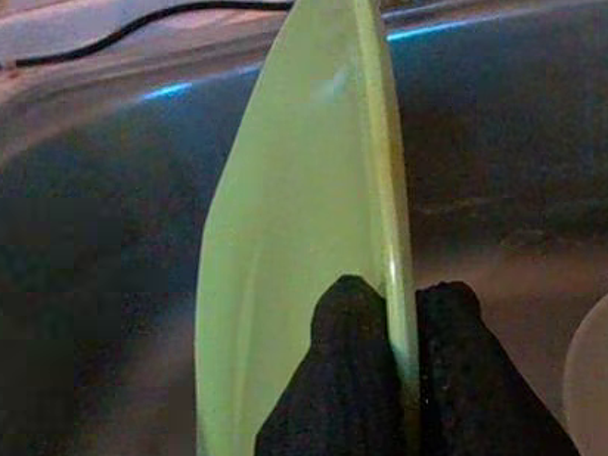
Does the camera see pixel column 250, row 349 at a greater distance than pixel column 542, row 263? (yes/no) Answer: No
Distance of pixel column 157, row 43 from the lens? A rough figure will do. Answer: 41 cm
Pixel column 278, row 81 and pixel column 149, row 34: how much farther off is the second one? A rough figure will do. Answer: 24 cm
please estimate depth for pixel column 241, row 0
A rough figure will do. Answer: 41 cm
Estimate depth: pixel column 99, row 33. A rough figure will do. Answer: 44 cm
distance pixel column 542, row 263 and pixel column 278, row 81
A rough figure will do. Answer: 25 cm
